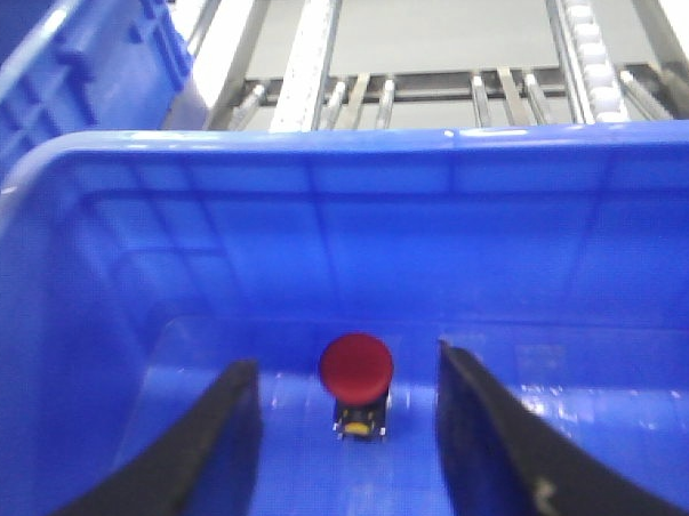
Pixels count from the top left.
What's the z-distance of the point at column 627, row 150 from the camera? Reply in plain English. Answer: Close to 0.237 m.
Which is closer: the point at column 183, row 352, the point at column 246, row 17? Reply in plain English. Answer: The point at column 183, row 352 is nearer.
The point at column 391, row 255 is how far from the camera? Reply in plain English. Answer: Approximately 0.309 m.
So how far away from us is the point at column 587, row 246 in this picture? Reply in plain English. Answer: The depth is 0.286 m.
